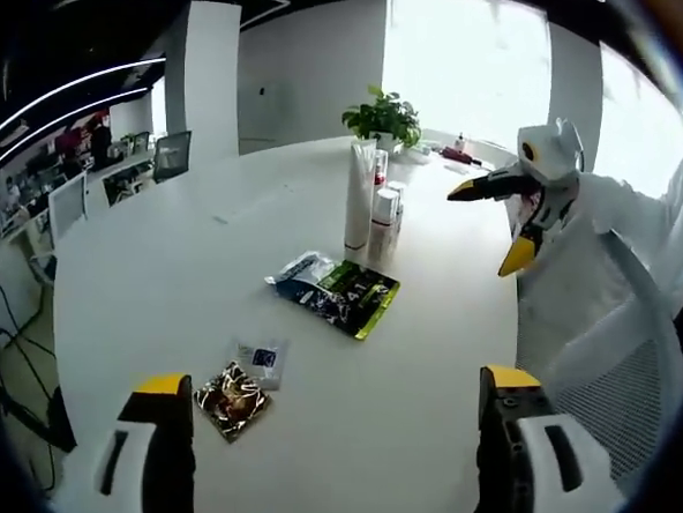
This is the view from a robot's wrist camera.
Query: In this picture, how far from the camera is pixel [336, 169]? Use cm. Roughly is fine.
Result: 84 cm
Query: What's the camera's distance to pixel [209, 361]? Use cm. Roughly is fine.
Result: 22 cm
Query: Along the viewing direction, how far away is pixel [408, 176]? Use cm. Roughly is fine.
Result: 84 cm
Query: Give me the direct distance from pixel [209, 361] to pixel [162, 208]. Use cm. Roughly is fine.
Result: 56 cm
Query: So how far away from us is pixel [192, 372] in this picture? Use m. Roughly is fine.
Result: 0.20 m
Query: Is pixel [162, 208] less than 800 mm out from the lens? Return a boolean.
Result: true
